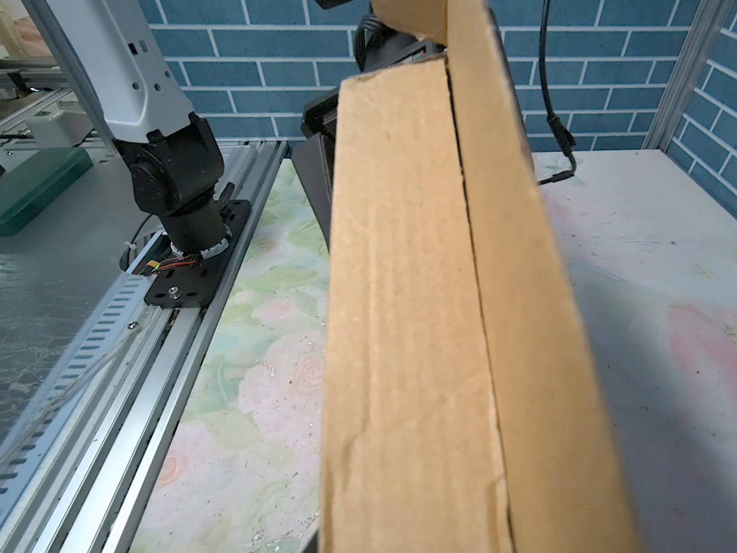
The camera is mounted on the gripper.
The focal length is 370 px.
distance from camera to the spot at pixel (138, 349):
416 mm
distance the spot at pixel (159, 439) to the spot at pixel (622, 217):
620 mm
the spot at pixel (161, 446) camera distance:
339 mm
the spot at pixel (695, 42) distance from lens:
579 mm
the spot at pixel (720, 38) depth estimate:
557 mm
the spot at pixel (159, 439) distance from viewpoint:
341 mm
